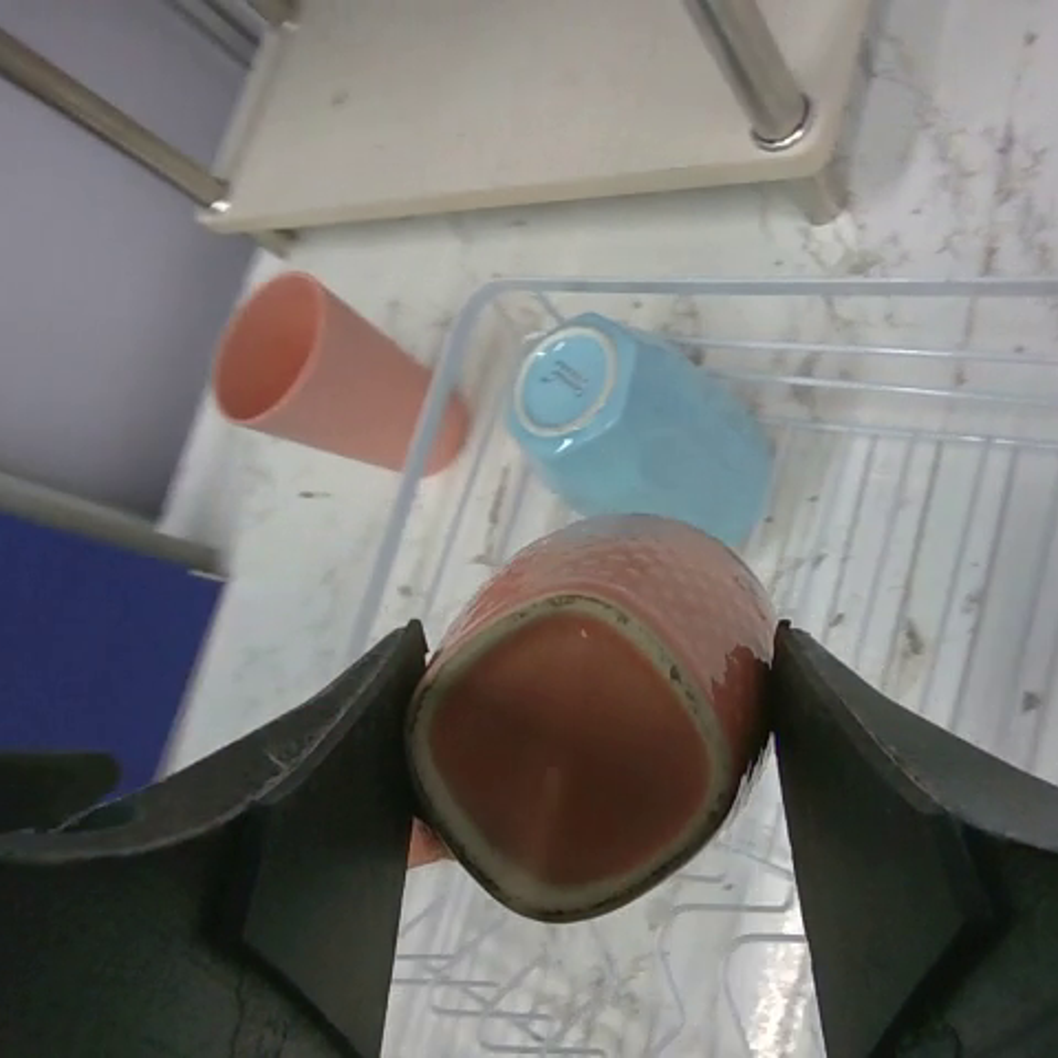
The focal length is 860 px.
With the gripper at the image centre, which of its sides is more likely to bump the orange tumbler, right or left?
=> left
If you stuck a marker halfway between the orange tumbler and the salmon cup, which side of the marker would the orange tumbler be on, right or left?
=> left
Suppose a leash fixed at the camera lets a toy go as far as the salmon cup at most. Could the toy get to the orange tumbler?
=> no
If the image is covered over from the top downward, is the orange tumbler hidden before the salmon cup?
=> yes
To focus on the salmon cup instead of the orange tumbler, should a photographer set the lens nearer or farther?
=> nearer
